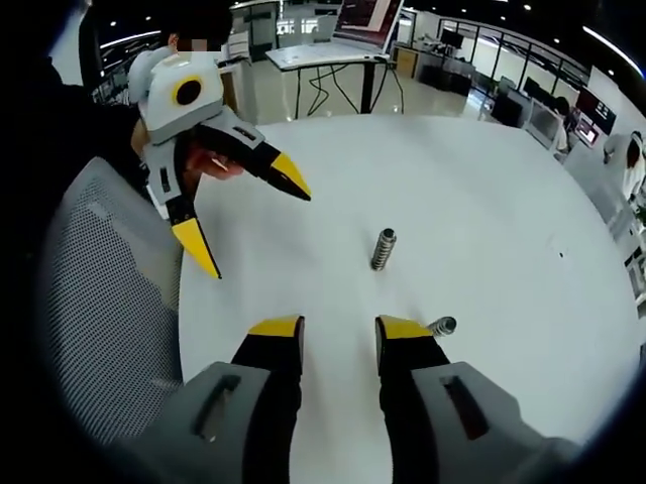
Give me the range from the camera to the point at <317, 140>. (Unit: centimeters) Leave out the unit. 40.2
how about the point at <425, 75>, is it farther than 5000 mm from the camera No
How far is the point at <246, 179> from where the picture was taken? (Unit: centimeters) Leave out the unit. 32.5
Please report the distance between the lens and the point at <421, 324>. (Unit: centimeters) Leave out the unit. 18.9
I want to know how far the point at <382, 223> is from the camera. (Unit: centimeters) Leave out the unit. 27.4
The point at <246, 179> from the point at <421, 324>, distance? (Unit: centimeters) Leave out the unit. 32.1
